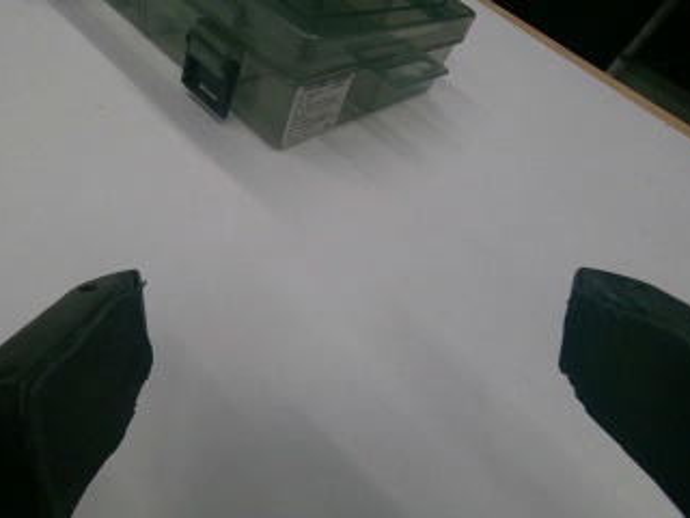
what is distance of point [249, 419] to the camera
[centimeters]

12.3 centimeters

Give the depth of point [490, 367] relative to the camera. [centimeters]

16.3 centimeters

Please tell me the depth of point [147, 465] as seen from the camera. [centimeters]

10.8 centimeters

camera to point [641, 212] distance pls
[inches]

10.6 inches

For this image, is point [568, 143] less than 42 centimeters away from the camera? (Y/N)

Y

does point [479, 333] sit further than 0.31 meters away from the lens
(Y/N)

N

